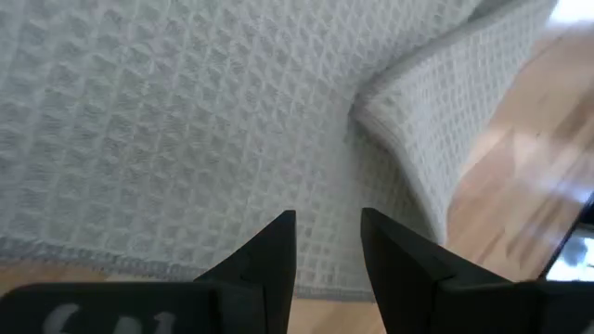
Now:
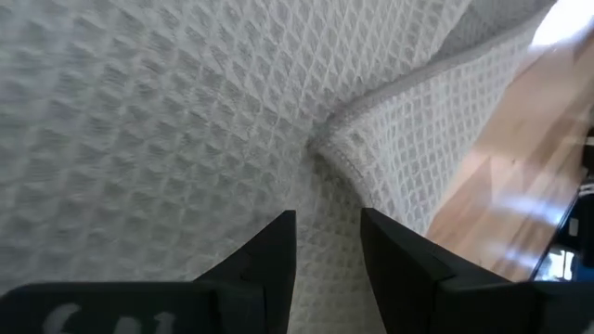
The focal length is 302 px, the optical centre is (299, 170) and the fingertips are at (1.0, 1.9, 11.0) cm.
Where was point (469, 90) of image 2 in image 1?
[487, 55]
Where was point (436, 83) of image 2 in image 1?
[457, 50]
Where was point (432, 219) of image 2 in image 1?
[459, 179]
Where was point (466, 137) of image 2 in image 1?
[485, 100]
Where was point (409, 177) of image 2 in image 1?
[438, 135]
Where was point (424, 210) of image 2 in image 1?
[453, 166]
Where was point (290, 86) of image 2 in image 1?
[325, 53]
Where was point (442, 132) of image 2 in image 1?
[463, 95]
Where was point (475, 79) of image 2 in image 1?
[492, 44]
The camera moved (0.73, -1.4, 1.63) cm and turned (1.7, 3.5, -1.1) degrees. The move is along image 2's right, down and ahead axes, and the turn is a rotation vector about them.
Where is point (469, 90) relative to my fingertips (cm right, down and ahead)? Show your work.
Match in image 1: (487, 55)
Lens distortion: small, but the point shifts too little to triangulate reliably
Depth by eye ≈ 17.7 cm
Right of the camera = (x - centre x) * depth / focal length = (469 - 299) * 17.7 / 302 = 10.0 cm
Down from the camera = (y - centre y) * depth / focal length = (90 - 170) * 17.7 / 302 = -4.7 cm
Offset = (right, down, depth) - fingertips = (10.0, -4.7, 17.7) - (1.0, 1.9, 11.0) = (9.0, -6.6, 6.7) cm
Would the fingertips close on that exact spot? no
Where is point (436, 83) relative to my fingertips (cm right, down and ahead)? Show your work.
Match in image 1: (457, 50)
Lens distortion: small, but the point shifts too little to triangulate reliably
Depth by eye ≈ 15.8 cm
Right of the camera = (x - centre x) * depth / focal length = (436 - 299) * 15.8 / 302 = 7.2 cm
Down from the camera = (y - centre y) * depth / focal length = (83 - 170) * 15.8 / 302 = -4.6 cm
Offset = (right, down, depth) - fingertips = (7.2, -4.6, 15.8) - (1.0, 1.9, 11.0) = (6.2, -6.5, 4.8) cm
Would the fingertips close on that exact spot? no
